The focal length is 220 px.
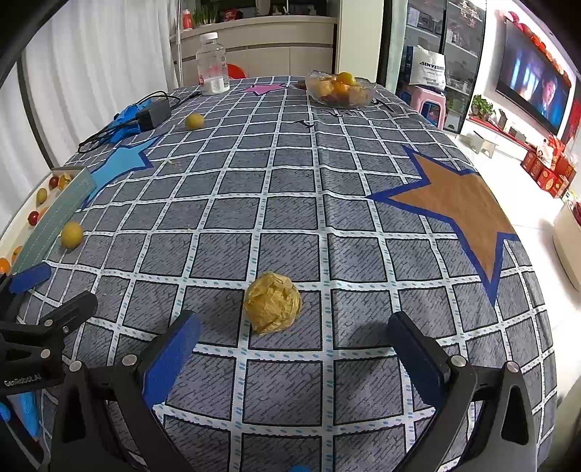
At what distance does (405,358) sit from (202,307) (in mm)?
108

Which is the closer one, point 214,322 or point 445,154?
point 214,322

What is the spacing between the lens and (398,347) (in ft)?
0.294

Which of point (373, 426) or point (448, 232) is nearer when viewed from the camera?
point (373, 426)

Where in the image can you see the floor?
(526, 203)

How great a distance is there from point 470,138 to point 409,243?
2.490 metres

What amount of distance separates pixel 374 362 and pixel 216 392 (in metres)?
0.081

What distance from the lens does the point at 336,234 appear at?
147mm

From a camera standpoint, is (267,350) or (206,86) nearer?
(267,350)

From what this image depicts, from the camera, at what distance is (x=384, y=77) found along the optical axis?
3.480ft

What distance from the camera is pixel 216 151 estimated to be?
21.9cm

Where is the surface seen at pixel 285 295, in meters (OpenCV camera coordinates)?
(-0.003, 0.021, 0.099)

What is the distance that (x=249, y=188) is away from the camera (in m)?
0.177

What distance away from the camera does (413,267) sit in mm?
132

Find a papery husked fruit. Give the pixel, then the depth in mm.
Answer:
(272, 302), 97 mm

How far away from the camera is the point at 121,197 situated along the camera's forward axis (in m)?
0.181

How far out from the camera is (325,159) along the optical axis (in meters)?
0.202

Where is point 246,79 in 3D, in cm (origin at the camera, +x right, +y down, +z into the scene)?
(-12.4, -45.1, 46.6)

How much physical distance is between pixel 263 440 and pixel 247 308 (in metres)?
0.067
